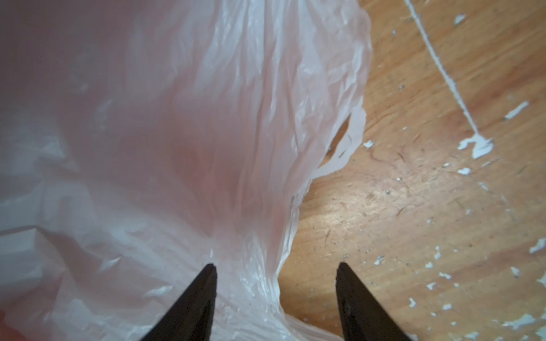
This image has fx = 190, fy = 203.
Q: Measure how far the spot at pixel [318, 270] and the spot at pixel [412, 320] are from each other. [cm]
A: 8.4
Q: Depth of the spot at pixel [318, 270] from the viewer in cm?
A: 13.4
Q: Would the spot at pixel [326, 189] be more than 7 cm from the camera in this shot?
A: Yes.
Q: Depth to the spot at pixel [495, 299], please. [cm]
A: 13.2
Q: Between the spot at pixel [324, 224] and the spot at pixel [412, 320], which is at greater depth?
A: spot at pixel [412, 320]
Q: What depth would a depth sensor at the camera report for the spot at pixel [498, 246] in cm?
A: 12.0
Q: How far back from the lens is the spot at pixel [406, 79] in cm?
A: 9.3
